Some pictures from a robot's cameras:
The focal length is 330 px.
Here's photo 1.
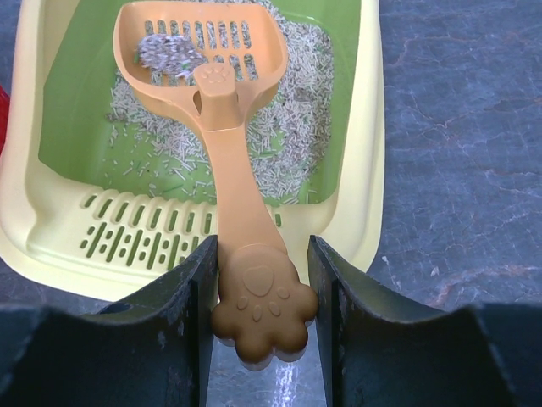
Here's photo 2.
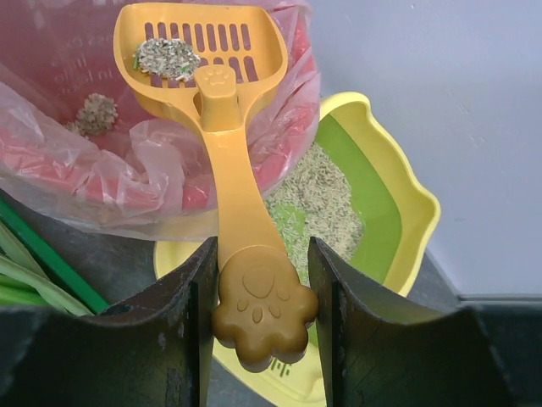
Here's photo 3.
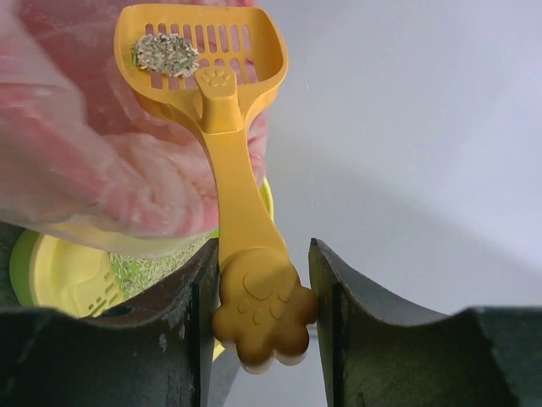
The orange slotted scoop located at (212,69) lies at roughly 15.8 centimetres from the camera.
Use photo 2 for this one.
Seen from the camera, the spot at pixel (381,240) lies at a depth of 52.8 centimetres.
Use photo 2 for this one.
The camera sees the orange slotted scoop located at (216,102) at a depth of 15.0 centimetres.
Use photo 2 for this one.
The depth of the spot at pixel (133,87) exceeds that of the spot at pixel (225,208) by 3.5 centimetres.
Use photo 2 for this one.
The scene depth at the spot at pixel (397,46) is 50.9 centimetres.
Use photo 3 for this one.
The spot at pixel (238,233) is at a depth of 13.3 centimetres.
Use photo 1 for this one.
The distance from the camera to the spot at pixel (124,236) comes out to 21.8 centimetres.
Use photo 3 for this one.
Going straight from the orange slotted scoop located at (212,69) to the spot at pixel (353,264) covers 64.3 centimetres.
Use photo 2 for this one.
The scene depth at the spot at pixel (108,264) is 35.0 centimetres.
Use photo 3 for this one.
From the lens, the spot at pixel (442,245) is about 64.8 centimetres away.
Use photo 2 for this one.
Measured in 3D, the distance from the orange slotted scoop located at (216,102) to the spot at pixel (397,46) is 46.7 centimetres.
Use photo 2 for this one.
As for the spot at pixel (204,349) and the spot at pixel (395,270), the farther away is the spot at pixel (395,270).
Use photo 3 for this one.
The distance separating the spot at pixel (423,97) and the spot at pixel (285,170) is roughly 27.8 centimetres.
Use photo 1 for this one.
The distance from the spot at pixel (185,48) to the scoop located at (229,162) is 11.6 centimetres.
